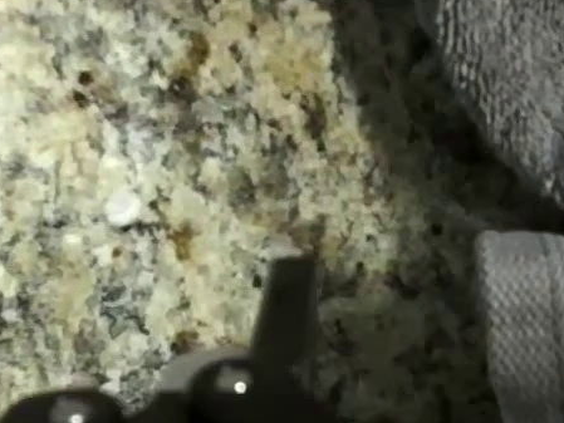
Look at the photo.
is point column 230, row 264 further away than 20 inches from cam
no
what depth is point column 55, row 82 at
0.248 meters
